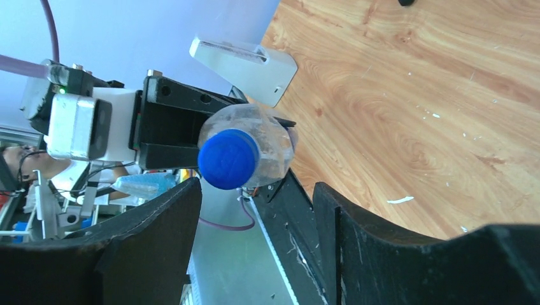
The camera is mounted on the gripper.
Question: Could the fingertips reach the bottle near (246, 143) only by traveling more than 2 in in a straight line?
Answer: no

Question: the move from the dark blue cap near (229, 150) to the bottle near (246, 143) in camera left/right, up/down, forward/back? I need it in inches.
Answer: 0.3 in right, then 0.1 in up, then 0.0 in back

